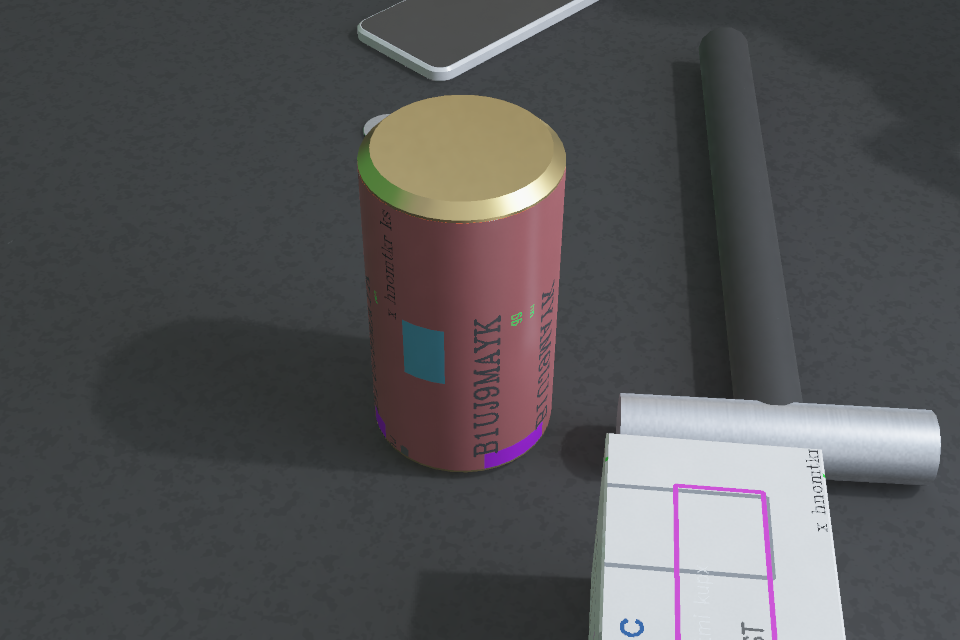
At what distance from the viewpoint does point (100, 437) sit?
0.479 m

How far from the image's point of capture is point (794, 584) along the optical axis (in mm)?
344

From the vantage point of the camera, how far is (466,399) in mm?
437

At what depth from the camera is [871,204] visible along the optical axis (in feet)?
1.920

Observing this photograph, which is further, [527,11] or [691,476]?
[527,11]

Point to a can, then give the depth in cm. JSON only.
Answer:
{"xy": [462, 277], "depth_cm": 40.0}

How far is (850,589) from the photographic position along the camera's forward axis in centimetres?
43.1

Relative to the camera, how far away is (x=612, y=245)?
563 mm

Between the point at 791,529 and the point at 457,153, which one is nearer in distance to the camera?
the point at 791,529

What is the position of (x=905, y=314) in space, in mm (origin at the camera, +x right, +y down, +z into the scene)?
(174, -2, 531)

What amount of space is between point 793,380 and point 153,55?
1.265ft

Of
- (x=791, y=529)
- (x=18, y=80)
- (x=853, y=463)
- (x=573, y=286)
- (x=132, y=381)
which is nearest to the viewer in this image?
(x=791, y=529)

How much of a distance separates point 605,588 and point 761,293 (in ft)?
0.635

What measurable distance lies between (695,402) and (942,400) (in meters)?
0.108

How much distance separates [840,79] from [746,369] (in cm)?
24.9

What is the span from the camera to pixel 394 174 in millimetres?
395

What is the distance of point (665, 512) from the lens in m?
0.362

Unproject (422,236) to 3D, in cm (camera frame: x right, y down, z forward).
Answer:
(-1.7, -2.5, 39.2)
